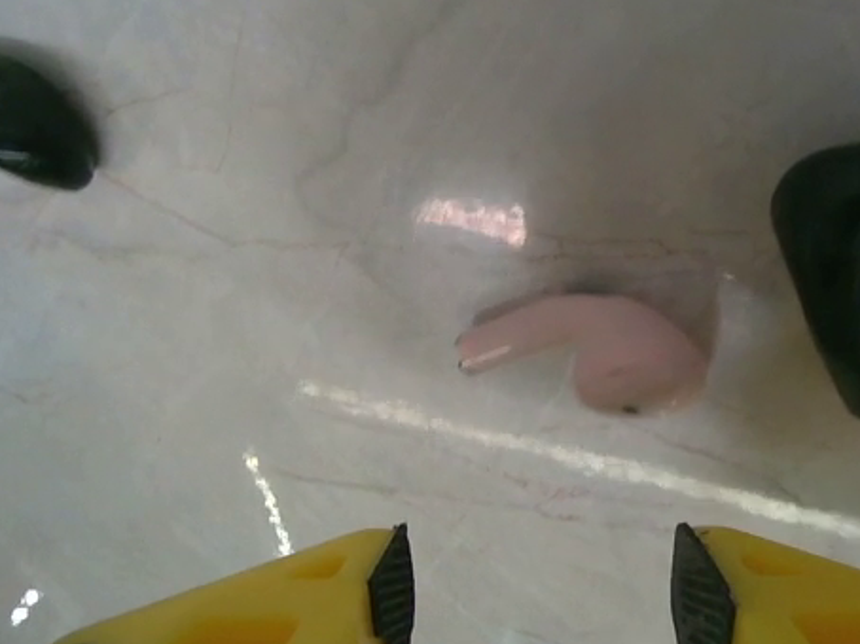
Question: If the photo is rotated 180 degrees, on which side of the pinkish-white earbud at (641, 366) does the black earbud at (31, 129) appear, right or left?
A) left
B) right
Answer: B

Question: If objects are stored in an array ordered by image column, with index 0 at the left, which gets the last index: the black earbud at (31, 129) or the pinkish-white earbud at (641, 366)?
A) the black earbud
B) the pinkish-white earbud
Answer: B

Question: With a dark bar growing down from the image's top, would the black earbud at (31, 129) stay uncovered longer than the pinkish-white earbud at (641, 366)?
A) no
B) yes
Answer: A

